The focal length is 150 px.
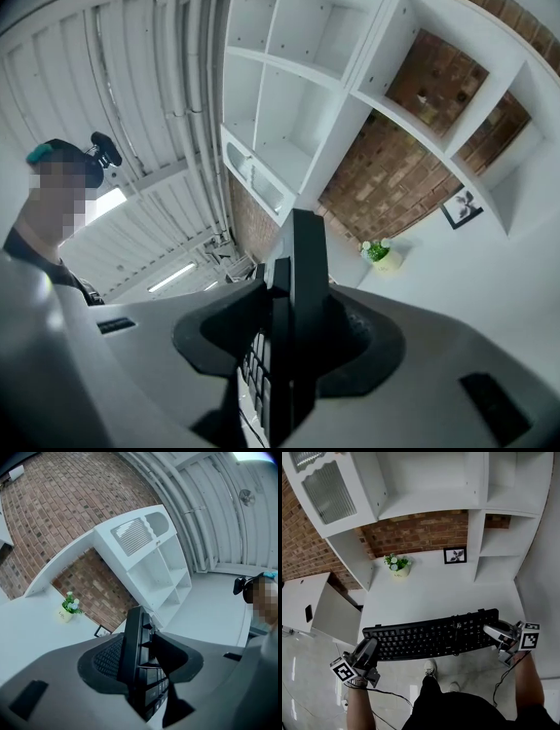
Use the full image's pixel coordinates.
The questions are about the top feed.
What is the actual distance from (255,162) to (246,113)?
0.382m

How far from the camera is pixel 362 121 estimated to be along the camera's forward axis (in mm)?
442

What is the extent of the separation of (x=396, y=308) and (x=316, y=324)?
0.148 ft

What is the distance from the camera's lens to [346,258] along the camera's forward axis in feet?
2.715

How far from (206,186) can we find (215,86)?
1.402m

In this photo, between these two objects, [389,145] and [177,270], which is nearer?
[389,145]

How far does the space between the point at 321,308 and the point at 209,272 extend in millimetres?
5659

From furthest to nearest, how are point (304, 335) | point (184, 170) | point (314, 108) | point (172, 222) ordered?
point (172, 222) → point (184, 170) → point (314, 108) → point (304, 335)

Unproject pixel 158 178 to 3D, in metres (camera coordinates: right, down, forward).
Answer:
(-1.468, -0.497, 1.575)

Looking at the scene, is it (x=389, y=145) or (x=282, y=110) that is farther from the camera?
(x=282, y=110)

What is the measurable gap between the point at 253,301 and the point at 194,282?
19.927 ft

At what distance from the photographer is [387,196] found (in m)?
0.605

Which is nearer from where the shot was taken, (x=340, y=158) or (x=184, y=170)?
(x=340, y=158)

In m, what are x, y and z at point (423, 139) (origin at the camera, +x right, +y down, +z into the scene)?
(0.282, -0.160, 0.203)

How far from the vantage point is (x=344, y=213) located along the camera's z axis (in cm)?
87.3

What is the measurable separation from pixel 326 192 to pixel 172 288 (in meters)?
5.464

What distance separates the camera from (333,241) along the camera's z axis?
2.835 ft

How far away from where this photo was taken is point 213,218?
2525mm

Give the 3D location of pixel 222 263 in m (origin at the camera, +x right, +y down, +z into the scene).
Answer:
(-1.542, 1.073, 4.062)

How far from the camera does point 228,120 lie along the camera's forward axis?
75.4 cm

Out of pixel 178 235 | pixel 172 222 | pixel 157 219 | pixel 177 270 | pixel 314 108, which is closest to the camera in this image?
pixel 314 108

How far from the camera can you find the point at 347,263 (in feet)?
2.667

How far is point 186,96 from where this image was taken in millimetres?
1026
